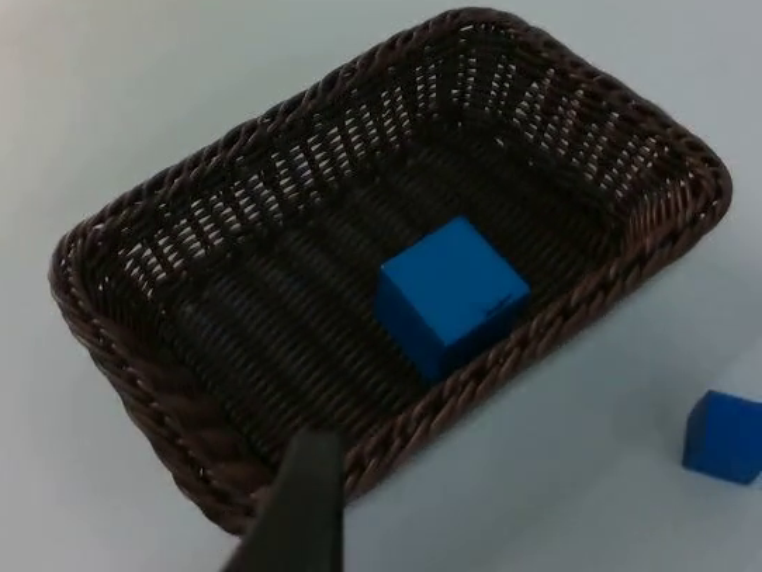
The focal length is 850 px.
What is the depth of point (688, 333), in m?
0.44
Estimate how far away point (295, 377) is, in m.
0.43
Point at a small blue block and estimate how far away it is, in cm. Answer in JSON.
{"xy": [723, 434], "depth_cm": 38.0}
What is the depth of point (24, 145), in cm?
54.2
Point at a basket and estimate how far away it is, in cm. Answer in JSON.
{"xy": [286, 114], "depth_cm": 45.2}
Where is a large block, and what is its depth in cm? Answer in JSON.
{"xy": [451, 295], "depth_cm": 38.6}
